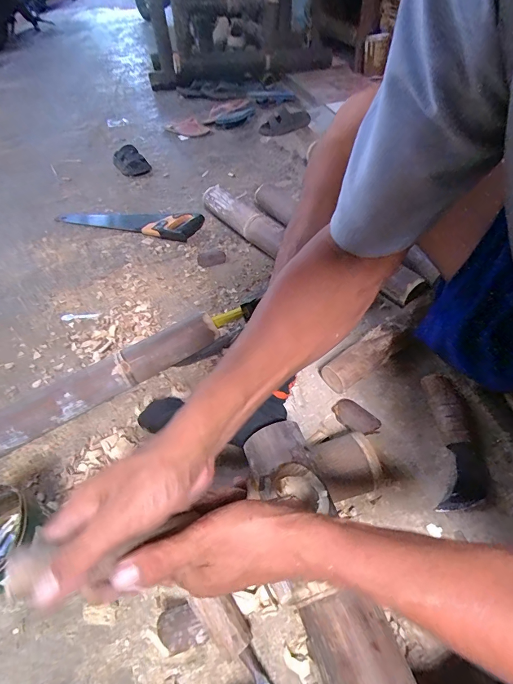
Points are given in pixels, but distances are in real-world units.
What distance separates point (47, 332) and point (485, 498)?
83.4 centimetres

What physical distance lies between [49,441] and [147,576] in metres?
0.431

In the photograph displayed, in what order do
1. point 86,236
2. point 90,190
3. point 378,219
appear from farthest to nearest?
point 90,190, point 86,236, point 378,219

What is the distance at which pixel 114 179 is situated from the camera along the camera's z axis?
3.527ft

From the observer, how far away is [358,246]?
0.302 m

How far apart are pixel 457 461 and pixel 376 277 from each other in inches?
13.86

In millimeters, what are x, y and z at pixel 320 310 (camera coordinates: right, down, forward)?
(57, -28, 312)

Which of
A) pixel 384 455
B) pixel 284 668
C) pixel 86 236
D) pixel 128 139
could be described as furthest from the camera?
pixel 128 139

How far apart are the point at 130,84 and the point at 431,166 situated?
2059 millimetres

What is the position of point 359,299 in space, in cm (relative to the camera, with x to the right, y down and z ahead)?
(9.8, -4.0, 33.3)

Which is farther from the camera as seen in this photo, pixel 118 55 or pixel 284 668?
pixel 118 55

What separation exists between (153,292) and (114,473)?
612 millimetres

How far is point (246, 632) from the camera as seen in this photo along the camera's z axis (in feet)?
1.237

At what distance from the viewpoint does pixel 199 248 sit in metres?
0.903

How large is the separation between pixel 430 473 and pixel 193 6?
2.259m

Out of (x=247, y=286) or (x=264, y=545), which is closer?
(x=264, y=545)

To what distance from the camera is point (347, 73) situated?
1.560 metres

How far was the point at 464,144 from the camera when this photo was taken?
0.219 m

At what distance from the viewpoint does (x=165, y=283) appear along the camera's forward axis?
0.819 m

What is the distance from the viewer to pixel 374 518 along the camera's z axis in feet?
1.564

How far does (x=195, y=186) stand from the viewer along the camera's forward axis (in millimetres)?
1097

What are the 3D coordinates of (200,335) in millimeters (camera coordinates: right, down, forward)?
(-102, -13, 634)
